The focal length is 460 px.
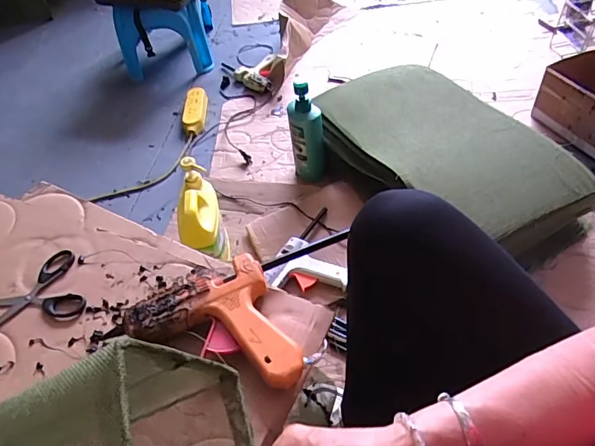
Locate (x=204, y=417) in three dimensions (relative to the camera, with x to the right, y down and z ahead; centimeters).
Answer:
(-9.3, 19.3, 45.4)

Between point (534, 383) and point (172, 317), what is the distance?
0.35m

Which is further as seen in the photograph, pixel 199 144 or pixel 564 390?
pixel 199 144

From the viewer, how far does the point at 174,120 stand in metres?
1.34

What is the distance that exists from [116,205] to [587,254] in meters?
1.07

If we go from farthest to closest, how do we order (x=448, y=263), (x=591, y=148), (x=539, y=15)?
(x=539, y=15), (x=591, y=148), (x=448, y=263)

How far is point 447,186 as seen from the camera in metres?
0.88

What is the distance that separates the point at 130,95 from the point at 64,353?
112.6cm

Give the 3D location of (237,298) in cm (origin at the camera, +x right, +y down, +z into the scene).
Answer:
(-6.6, 8.3, 50.4)

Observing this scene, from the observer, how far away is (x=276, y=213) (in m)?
1.04

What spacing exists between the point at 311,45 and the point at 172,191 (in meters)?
0.72

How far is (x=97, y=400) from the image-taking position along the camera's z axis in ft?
0.83

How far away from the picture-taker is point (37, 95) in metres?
1.44

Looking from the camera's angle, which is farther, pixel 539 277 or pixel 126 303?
pixel 539 277

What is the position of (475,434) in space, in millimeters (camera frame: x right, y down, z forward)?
(125, 149, 322)

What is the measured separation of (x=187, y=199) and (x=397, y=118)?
20.32 inches

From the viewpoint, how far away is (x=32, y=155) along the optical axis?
50.45 inches

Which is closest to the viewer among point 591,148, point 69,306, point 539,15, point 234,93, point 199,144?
point 69,306

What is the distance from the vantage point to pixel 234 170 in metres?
1.18

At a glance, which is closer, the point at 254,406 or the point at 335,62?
the point at 254,406

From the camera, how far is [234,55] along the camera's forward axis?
1542 millimetres

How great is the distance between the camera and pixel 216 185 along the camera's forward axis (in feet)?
3.67

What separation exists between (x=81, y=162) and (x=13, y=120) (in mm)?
289
